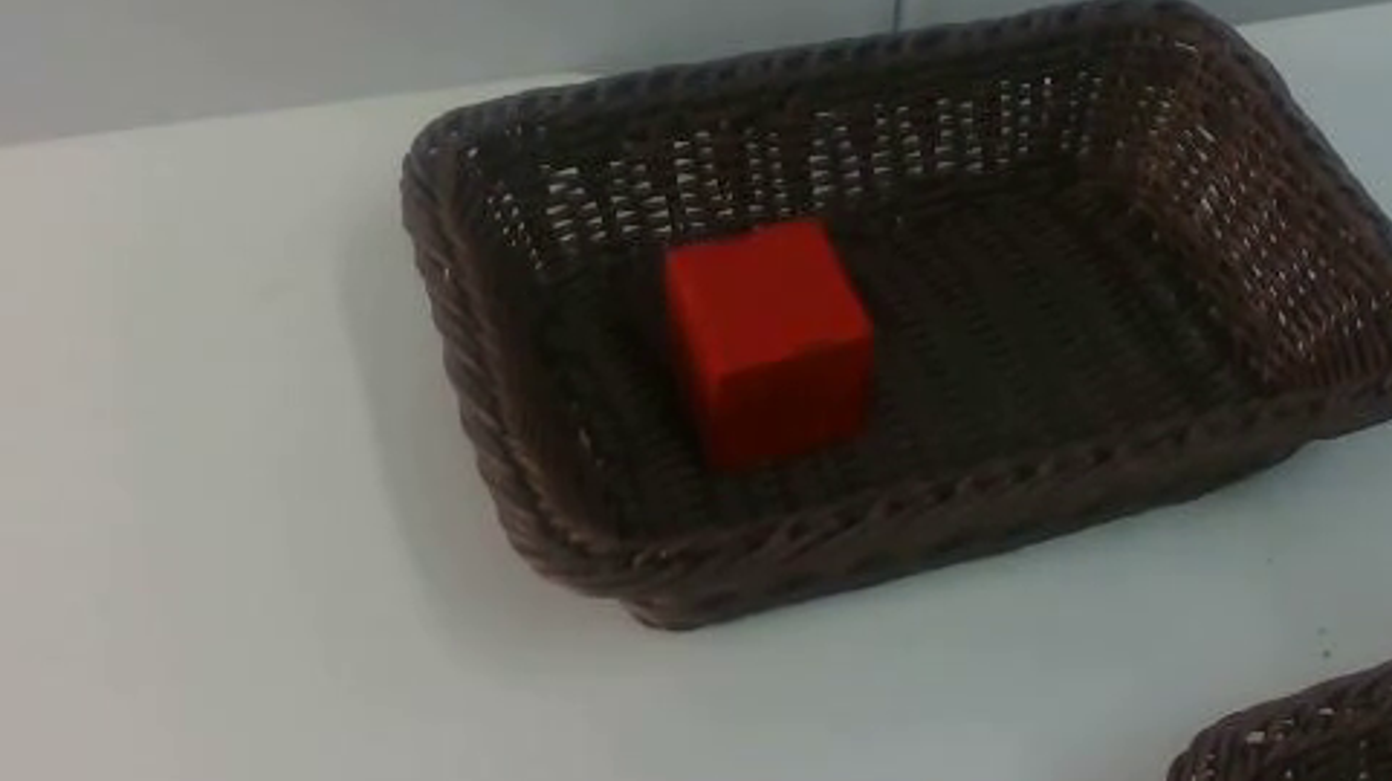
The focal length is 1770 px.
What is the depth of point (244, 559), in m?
0.530
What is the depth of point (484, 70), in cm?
66.8
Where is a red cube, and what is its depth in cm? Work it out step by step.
Pixel: (768, 339)
Edges: (746, 231), (804, 453)
Size in pixels = √((804 − 746)² + (453 − 231)²) = 229 px
Physical size ≈ 7.0 cm
Distance from the camera = focal length × physical size / size in pixels = 1770 × 7.0 / 229 = 54.1 cm
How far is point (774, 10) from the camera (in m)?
0.691
